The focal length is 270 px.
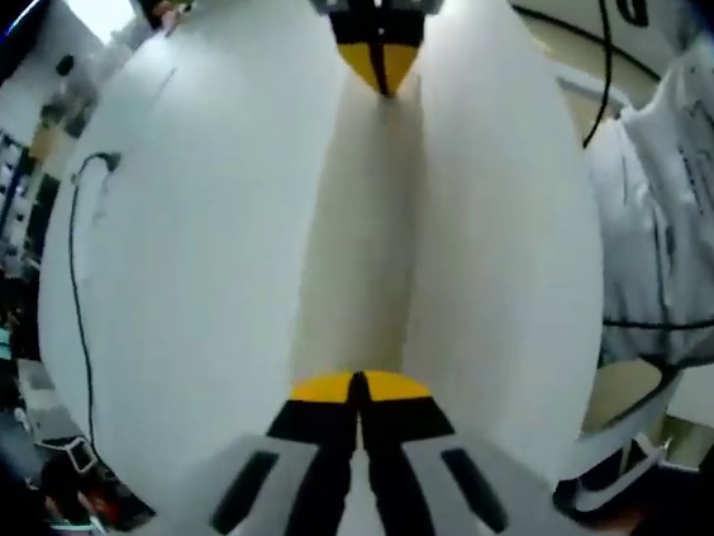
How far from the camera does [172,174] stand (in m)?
0.220

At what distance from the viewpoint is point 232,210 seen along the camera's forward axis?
0.192 m

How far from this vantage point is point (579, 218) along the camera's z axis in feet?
0.458

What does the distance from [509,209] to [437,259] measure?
0.062 metres

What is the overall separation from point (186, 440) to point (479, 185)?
32.4cm

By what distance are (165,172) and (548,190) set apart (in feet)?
1.194

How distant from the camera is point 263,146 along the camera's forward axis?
0.651 ft

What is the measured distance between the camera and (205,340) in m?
0.178

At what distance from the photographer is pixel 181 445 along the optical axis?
0.169 meters

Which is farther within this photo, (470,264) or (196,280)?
(196,280)

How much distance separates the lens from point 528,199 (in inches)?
5.91

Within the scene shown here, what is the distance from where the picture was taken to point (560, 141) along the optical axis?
150mm

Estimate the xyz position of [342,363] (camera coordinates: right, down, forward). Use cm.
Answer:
(-0.9, 5.9, 15.7)

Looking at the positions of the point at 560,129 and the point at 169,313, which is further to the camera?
the point at 169,313

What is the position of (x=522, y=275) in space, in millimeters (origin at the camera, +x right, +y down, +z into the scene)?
(104, 6, 144)

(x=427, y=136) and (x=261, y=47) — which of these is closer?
(x=427, y=136)

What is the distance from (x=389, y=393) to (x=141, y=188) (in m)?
0.341

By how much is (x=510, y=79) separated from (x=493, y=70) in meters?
0.019

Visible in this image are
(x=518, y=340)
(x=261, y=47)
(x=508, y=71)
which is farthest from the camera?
(x=261, y=47)

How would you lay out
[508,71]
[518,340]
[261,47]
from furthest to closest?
[261,47], [508,71], [518,340]

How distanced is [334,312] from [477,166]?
5.42 inches

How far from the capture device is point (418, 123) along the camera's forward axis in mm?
175

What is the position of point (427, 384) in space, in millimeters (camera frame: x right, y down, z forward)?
(42, 71, 146)
